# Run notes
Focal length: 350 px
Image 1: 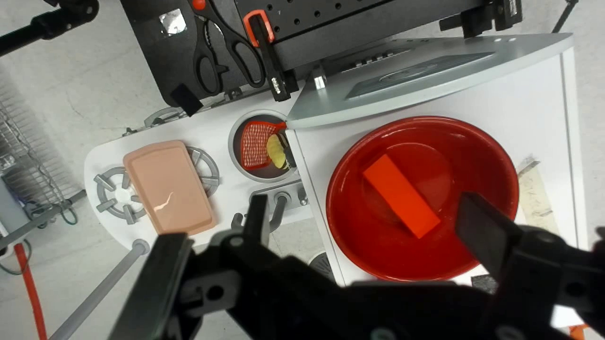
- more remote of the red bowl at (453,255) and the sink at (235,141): sink
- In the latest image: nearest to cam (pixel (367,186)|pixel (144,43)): pixel (367,186)
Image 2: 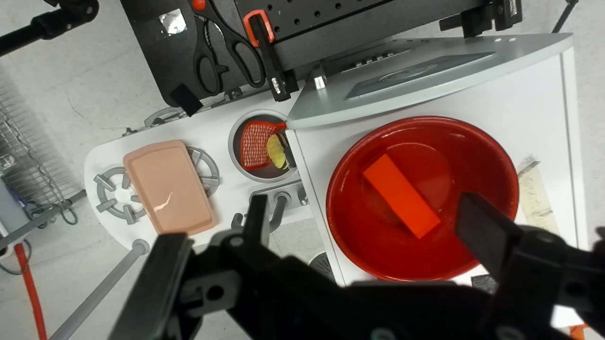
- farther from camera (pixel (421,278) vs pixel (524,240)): pixel (421,278)
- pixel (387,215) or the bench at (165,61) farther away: bench at (165,61)
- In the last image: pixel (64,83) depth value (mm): 1226
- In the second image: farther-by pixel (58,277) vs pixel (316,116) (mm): 1250
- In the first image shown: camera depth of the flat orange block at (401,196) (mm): 329
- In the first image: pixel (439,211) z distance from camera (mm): 347
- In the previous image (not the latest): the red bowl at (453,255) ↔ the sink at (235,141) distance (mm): 526
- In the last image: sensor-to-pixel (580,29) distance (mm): 1017
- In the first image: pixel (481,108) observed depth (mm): 318
